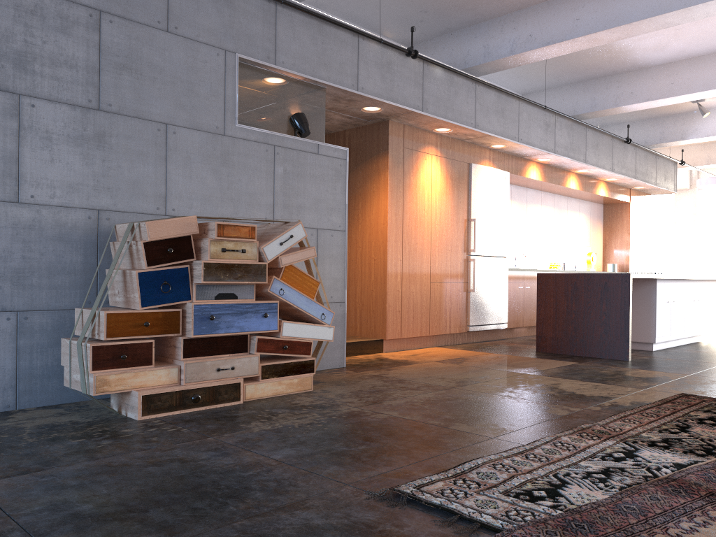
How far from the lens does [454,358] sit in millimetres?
6831

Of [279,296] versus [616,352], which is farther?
[616,352]

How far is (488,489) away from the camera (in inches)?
99.5

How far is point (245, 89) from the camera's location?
533cm

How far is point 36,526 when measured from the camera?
2.15 metres

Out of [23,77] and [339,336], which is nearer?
[23,77]

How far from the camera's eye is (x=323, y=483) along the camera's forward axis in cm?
263

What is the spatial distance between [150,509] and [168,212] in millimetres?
2878

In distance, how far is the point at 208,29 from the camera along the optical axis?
4.94 meters

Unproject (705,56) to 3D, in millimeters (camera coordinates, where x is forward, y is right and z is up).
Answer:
(8408, 4363, 3056)

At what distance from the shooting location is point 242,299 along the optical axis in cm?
440

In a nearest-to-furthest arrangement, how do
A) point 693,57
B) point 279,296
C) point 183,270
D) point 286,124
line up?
point 183,270 → point 279,296 → point 286,124 → point 693,57

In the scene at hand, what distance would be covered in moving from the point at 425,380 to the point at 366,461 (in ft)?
7.85

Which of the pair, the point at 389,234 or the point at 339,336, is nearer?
the point at 339,336

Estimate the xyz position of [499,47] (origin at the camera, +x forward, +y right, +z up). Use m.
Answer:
(7.28, 1.35, 2.76)

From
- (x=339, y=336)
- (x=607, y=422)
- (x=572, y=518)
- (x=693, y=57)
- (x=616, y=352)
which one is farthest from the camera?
(x=693, y=57)

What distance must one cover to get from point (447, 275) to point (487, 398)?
3.63 m

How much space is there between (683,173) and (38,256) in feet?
52.4

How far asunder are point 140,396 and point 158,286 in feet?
2.28

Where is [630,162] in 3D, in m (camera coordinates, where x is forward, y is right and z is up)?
(11.05, 4.39, 2.13)

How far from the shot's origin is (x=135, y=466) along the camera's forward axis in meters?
2.84

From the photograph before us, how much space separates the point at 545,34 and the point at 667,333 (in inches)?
158

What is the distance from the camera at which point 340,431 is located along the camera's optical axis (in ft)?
11.5
